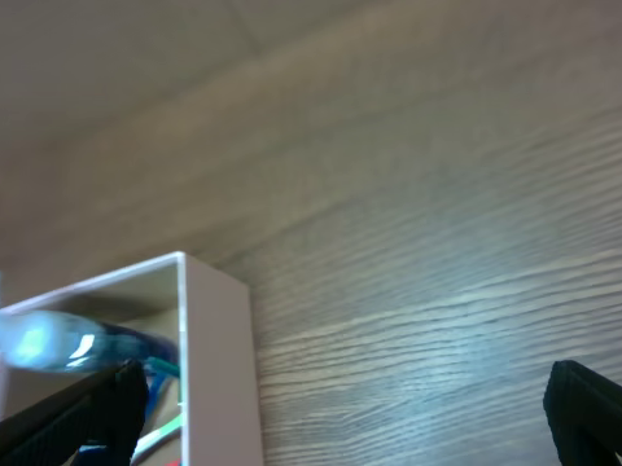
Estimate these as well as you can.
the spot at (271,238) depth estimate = 0.43 m.
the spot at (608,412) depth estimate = 0.07 m.
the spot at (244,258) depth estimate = 0.43 m.
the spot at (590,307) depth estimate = 0.30 m.
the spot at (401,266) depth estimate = 0.37 m.
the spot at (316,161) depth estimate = 0.45 m.
